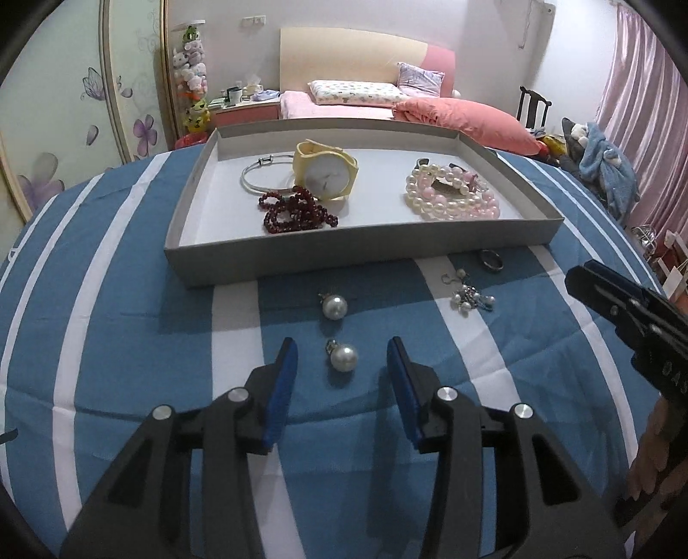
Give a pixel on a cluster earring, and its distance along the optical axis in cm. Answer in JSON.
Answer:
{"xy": [471, 297], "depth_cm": 15.1}

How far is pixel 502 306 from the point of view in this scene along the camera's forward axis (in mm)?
153

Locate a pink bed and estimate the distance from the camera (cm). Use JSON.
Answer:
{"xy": [452, 116], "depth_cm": 90.8}

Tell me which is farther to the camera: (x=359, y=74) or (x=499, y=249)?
(x=359, y=74)

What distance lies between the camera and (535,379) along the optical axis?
0.391 feet

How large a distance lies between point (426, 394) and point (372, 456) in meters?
0.044

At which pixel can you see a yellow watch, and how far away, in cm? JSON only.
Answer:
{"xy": [326, 175], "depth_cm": 18.5}

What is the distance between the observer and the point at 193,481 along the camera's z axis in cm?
7.6

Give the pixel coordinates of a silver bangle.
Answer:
(258, 181)

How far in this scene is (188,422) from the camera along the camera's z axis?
0.211 ft

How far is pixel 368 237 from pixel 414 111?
4.185ft

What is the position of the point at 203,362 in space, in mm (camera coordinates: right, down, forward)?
(-69, 41, 114)

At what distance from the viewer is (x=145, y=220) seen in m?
0.179

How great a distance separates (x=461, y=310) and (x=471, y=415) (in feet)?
0.302

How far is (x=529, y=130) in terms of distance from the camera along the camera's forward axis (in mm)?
1600

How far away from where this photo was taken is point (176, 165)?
0.242 m

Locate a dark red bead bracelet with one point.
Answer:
(297, 211)

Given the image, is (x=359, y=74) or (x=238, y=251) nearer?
(x=238, y=251)

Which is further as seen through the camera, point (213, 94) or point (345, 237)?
point (213, 94)

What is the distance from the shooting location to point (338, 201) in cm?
20.4

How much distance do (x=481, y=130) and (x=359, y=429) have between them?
126.4 cm

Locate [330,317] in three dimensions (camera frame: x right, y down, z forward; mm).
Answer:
(-6, 19, 134)

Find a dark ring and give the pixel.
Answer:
(491,260)
